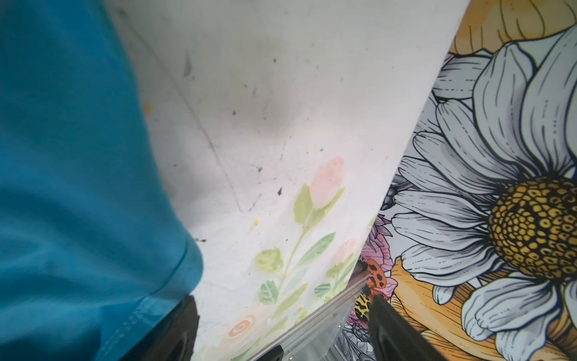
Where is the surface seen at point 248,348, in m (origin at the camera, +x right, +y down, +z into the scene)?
(-0.041, 0.175, 0.240)

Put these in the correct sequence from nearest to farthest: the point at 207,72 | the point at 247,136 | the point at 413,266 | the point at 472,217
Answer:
the point at 207,72
the point at 247,136
the point at 472,217
the point at 413,266

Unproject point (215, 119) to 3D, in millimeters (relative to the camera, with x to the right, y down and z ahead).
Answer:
(-32, -31, 95)

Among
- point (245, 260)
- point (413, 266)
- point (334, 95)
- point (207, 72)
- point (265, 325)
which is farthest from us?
point (413, 266)

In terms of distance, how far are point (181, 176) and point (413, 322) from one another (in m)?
0.435

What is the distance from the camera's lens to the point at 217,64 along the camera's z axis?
0.277ft

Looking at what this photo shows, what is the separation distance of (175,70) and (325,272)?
0.254m

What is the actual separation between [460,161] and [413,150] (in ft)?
0.188

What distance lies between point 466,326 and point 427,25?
1.185ft

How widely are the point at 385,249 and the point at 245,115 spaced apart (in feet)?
1.191

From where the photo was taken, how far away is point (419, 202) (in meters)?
0.307

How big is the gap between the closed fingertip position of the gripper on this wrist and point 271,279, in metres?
0.104

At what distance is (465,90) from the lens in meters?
0.241

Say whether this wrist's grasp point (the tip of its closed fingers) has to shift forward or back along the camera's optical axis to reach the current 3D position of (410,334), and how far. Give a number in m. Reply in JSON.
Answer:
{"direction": "back", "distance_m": 0.028}

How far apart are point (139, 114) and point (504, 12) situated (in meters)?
0.341

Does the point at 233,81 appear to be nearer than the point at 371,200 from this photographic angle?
Yes

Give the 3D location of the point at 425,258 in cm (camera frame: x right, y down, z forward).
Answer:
(22.3, 9.9, 31.5)

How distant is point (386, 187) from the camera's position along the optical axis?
0.246 m

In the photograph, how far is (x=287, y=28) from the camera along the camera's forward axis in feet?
0.307

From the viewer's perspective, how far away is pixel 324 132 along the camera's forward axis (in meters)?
0.140

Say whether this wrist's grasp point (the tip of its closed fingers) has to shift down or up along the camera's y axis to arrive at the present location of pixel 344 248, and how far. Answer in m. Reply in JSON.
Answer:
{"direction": "down", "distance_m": 0.021}

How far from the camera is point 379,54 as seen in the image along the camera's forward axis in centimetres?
13.5

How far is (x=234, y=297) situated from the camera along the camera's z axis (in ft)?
0.565

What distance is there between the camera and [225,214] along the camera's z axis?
0.125 meters

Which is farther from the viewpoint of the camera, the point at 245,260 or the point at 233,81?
the point at 245,260

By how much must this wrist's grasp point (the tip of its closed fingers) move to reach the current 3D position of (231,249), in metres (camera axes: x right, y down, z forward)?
(-0.035, -0.012, 0.048)
